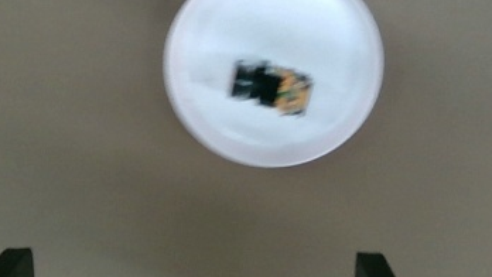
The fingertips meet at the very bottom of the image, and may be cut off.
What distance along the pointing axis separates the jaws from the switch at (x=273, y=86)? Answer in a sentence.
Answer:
Along the gripper's pointing direction, the switch at (x=273, y=86) lies ahead of the fingertips by 30.9 cm.
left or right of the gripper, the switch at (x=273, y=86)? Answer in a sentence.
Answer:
To reach the switch at (x=273, y=86), the hand has to go right.
